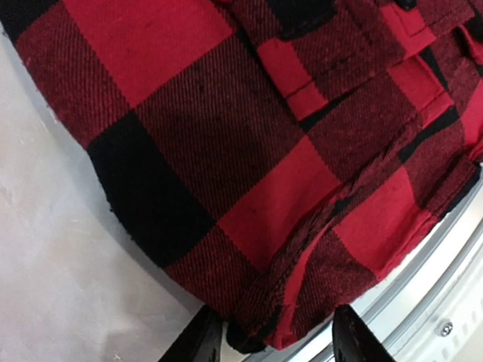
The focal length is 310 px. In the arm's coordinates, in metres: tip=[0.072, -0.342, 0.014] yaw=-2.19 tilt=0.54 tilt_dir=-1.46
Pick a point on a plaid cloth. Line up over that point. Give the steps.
Plaid cloth: pixel (283, 112)
Where the gripper would land: (277, 319)
Error right in the image ~ 0.003 m
Error up in the image ~ 0.068 m
Image right, in the arm's axes = (cos(yaw), sin(yaw)) = (cos(-2.19), sin(-2.19)) = (-0.580, -0.814)
Image up, in the arm's axes = (-sin(yaw), cos(yaw)) = (0.814, -0.580)
Move = error right * image right + error up * image up = 0.003 * (-0.580, -0.814) + 0.068 * (0.814, -0.580) = (0.054, -0.042) m
Goal = tip + move = (0.072, -0.342) + (0.054, -0.042) = (0.126, -0.384) m
Length of the move = sqrt(0.054**2 + (-0.042)**2) = 0.068 m
Lined up before the move (within 0.02 m)? 0.068 >= 0.02, so no
